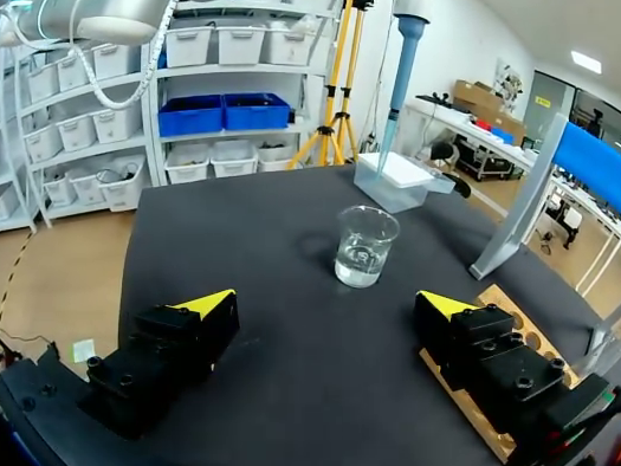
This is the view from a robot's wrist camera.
distance from camera to the spot at (380, 349)?
a) 5.4 cm b) 23.5 cm c) 11.3 cm
b

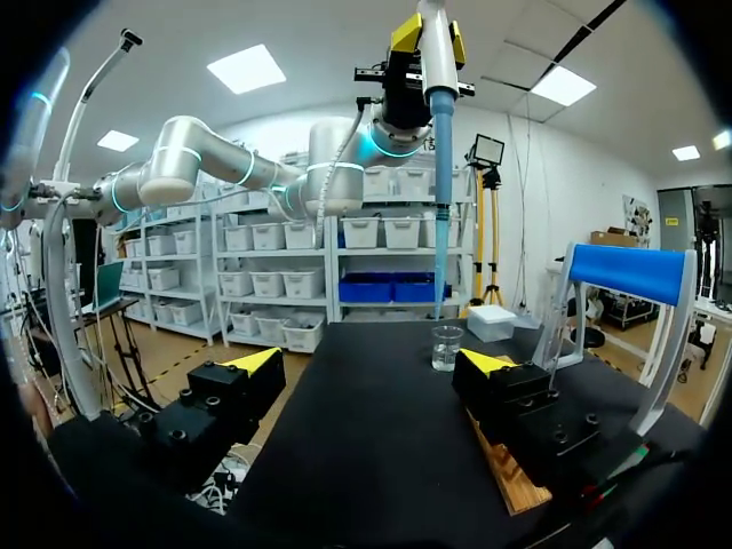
distance from camera to the spot at (305, 93)?
a) 55.6 cm b) 131.4 cm c) 202.1 cm d) 85.5 cm
c

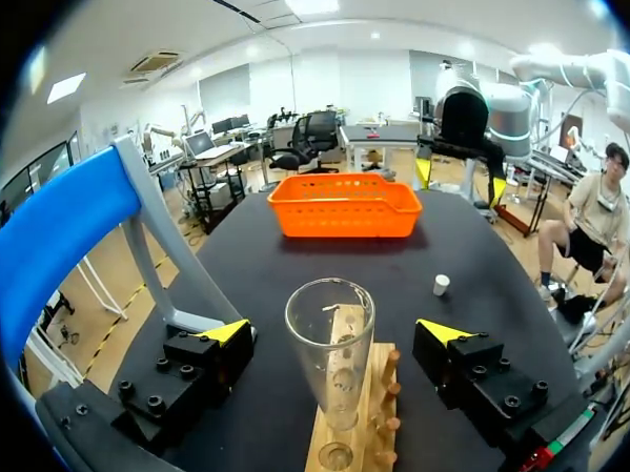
distance from camera to the spot at (237, 288)?
a) 76.0 cm b) 51.5 cm c) 34.9 cm d) 23.7 cm
c

